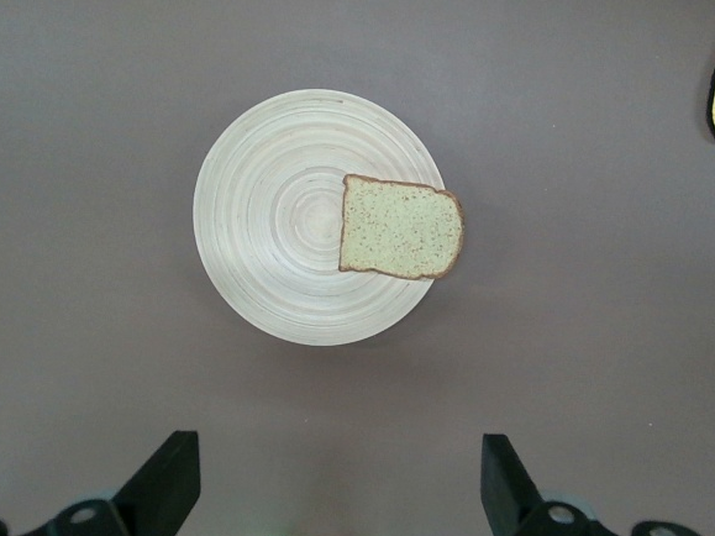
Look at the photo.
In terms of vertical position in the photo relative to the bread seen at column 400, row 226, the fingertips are further down.
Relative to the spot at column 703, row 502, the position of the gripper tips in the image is higher.
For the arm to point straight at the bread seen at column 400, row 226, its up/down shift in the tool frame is 6.9 cm up.
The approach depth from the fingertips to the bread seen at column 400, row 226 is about 39.1 cm.
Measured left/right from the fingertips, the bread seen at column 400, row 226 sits 4.1 cm right.
